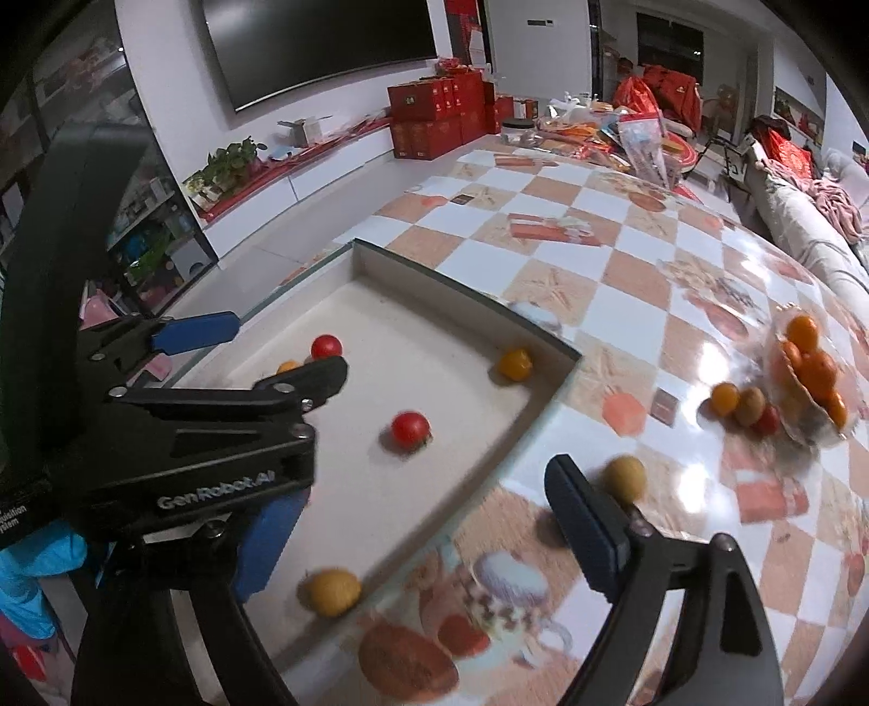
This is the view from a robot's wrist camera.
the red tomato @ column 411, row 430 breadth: 0.021 m
